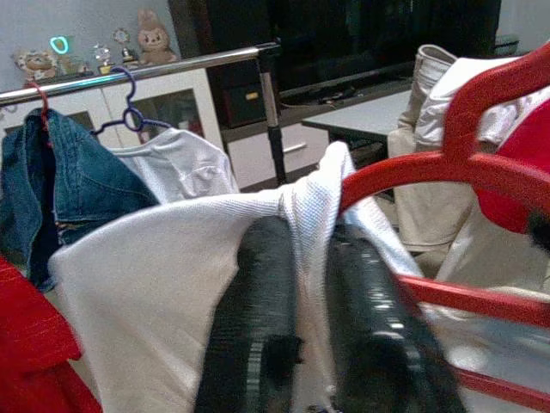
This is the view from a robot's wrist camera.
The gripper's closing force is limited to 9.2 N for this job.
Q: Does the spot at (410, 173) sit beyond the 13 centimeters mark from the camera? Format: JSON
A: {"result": false}
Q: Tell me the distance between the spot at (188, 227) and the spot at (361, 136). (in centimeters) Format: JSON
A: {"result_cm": 72.7}
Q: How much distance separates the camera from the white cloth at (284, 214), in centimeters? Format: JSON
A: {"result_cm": 9.5}
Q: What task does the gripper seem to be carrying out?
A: It seems to be handling a garment on a hanger, either hanging it up or taking it off.
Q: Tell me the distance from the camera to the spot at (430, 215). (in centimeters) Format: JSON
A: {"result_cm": 65.7}
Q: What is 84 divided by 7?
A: 84 divided by 7 is 12.
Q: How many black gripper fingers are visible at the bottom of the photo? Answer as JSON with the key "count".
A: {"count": 2}
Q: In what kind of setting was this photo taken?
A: It was taken indoors, in what looks like a living room with a clothes rack.
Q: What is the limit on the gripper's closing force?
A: 9.2 N
